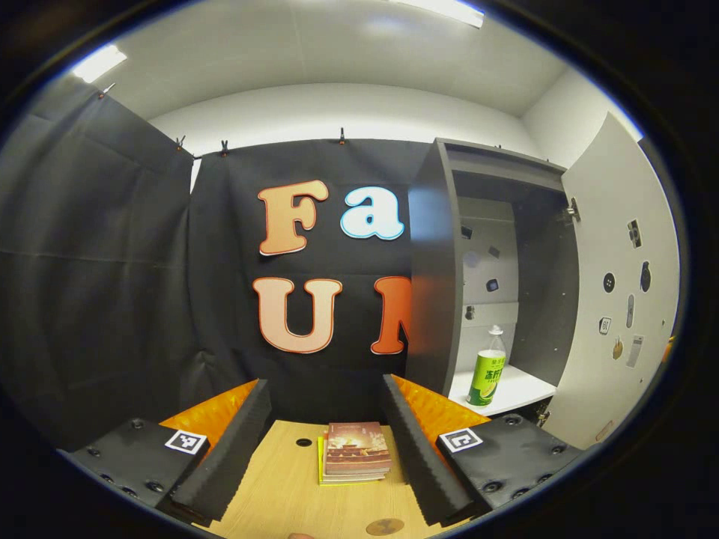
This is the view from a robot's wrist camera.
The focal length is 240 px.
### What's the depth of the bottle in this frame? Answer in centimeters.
That's 40.7 cm.

